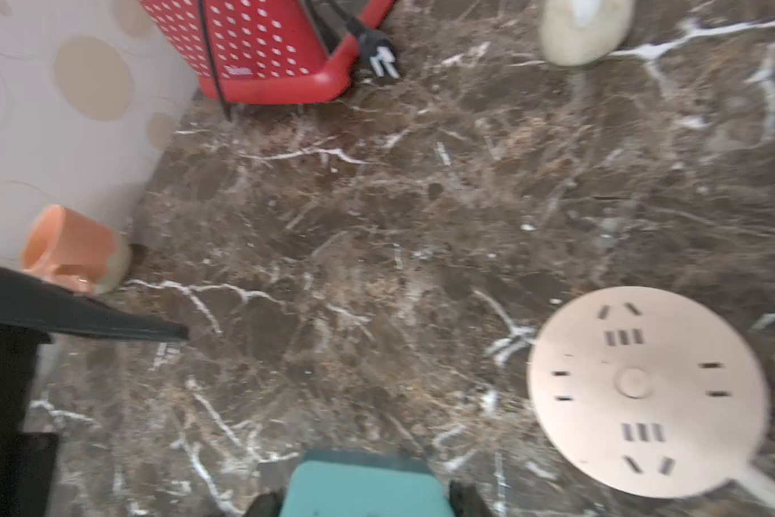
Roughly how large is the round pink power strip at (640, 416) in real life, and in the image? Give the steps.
Real size: about 9.8 cm
Edge pixels: (618, 488), (679, 295)
Apparent size = sqrt((679 - 618)^2 + (488 - 295)^2) = 202 px
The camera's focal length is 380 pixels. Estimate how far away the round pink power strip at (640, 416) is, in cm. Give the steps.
Distance from the camera = focal length * real size / apparent size = 380 * 9.8 / 202 = 18.4 cm
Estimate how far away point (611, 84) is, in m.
0.284
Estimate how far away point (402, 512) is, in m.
0.080
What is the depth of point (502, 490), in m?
0.234
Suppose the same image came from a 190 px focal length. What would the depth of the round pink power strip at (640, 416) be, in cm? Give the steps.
Distance from the camera = focal length * real size / apparent size = 190 * 9.8 / 202 = 9.2 cm
